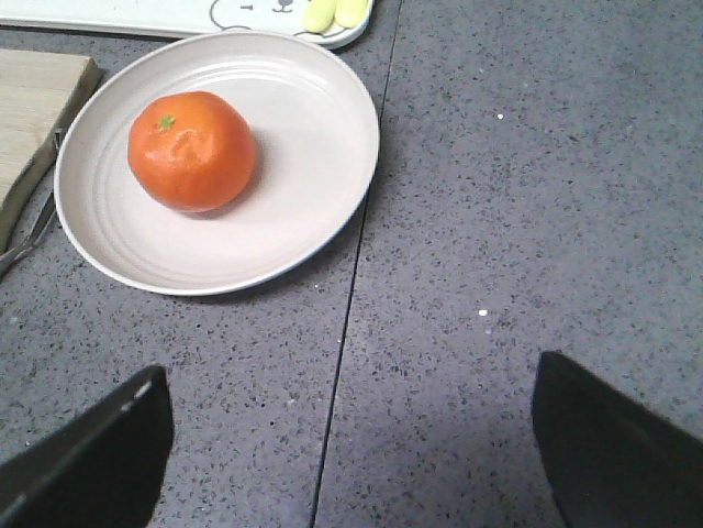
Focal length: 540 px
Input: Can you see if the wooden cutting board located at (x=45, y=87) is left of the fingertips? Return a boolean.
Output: true
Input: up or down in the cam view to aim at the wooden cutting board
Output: up
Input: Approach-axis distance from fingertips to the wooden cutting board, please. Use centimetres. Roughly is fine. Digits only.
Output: 31
